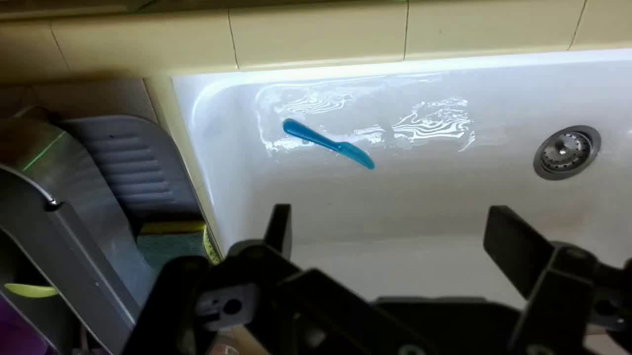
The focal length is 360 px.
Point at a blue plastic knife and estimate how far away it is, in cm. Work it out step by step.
Location: (330, 143)
Endpoints: (282, 123), (373, 162)
Apparent size = √((373 - 282)² + (162 - 123)²) = 99 px
Real size ≈ 17.0 cm
Depth = focal length · real size / apparent size = 360 · 17.0 / 99 = 61.8 cm
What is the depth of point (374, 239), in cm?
72.5
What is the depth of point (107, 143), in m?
0.338
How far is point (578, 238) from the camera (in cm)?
73.0
